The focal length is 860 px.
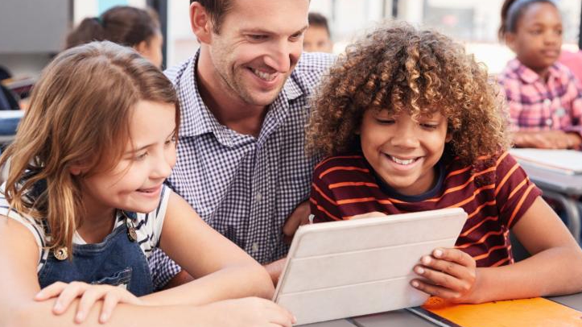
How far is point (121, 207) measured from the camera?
1306 millimetres

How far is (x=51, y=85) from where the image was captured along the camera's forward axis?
1.30 metres

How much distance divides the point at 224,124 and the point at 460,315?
0.70m

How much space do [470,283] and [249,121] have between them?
2.11 ft

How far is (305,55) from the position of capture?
194 centimetres

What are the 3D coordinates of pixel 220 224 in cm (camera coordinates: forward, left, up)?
(176, 14, -12)

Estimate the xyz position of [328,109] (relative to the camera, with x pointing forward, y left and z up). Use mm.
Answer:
(1646, -72, 104)

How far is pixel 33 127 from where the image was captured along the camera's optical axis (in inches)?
50.9

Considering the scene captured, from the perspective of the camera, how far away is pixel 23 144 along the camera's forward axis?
1.29m

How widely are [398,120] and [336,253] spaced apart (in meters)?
0.46

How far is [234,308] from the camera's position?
116 cm

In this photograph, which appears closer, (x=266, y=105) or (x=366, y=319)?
(x=366, y=319)

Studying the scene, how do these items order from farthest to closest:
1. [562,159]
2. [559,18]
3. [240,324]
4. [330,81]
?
[559,18] > [562,159] > [330,81] > [240,324]

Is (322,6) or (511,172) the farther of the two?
(322,6)

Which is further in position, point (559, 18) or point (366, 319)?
point (559, 18)

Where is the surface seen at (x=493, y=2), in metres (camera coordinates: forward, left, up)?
(6.72, -1.57, 1.26)

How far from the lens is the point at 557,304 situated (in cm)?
135

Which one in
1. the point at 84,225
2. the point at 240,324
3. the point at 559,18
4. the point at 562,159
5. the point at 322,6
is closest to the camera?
the point at 240,324

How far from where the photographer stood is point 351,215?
5.23ft

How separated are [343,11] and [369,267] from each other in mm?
5424

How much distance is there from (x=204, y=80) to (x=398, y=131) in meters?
0.43

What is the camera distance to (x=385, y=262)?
4.05 feet

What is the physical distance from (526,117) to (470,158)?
1.72 meters
